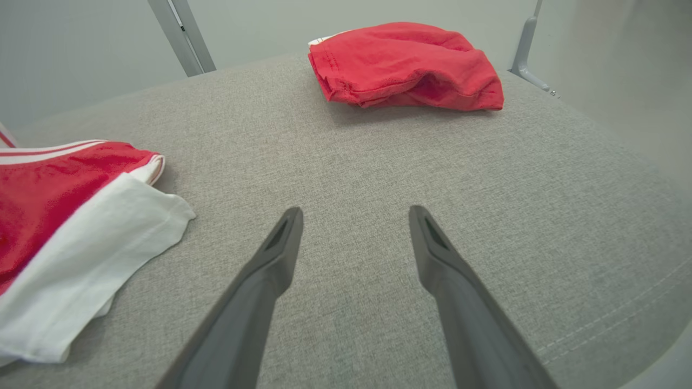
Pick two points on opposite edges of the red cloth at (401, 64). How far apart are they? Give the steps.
Physical span ≈ 16.2 cm
Opposite edges: (310, 62), (494, 68)
Apparent span = √((494 - 310)² + (68 - 62)²) = 184 px
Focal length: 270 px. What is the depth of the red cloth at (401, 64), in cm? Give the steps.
Distance from the camera = focal length · physical span / apparent span = 270 · 16.2 / 184 = 23.8 cm
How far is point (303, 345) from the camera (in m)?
0.14
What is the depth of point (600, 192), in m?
0.18
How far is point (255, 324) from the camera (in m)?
0.07
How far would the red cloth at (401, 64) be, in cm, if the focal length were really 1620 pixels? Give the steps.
Distance from the camera = focal length · physical span / apparent span = 1620 · 16.2 / 184 = 142.6 cm
